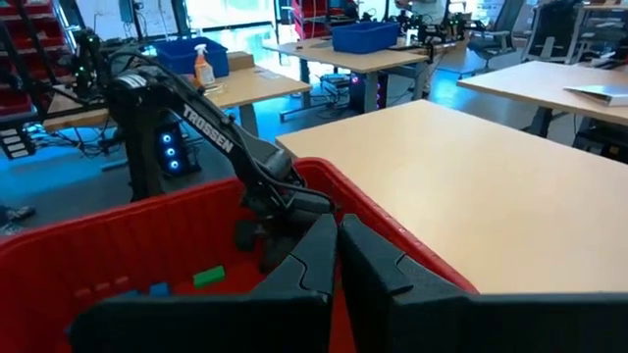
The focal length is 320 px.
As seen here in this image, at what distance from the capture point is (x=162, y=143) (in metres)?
2.46

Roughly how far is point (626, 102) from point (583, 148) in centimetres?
78.1

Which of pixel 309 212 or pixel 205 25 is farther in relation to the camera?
pixel 205 25

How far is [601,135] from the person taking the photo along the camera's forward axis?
1.80m

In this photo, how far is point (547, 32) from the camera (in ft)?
11.78

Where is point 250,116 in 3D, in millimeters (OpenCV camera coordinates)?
(-424, -386, 2195)

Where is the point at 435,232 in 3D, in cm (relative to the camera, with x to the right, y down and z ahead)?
(26.6, 13.1, 69.2)

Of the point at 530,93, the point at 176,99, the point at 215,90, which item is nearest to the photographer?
the point at 176,99

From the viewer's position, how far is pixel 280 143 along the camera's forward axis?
1.15 m

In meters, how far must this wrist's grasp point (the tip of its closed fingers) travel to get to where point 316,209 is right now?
0.38

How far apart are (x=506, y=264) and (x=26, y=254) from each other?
2.588 ft

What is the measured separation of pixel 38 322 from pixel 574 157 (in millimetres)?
1288

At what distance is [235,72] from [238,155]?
7.595 ft

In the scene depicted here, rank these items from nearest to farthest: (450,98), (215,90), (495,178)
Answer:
(495,178), (215,90), (450,98)

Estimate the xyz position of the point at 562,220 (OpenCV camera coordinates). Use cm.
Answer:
(55.5, 10.6, 70.1)

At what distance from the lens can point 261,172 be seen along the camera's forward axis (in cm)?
45.7

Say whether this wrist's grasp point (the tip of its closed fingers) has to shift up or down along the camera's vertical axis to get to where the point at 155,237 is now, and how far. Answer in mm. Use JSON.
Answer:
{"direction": "down", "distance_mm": 86}

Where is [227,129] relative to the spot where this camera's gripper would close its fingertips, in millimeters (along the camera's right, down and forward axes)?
(-136, -81, 362)

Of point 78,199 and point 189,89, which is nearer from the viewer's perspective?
point 189,89

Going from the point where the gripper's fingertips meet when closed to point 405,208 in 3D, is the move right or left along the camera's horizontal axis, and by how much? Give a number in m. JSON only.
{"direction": "right", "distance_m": 0.215}

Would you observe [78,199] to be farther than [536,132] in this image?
Yes

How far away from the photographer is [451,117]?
49.31 inches

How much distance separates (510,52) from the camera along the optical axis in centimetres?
402.7

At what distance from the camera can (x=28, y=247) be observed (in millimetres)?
439

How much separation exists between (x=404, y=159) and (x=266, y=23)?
13.437ft

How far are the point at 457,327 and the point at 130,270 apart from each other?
58.3 centimetres

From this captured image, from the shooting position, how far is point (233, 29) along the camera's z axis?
4.22 meters
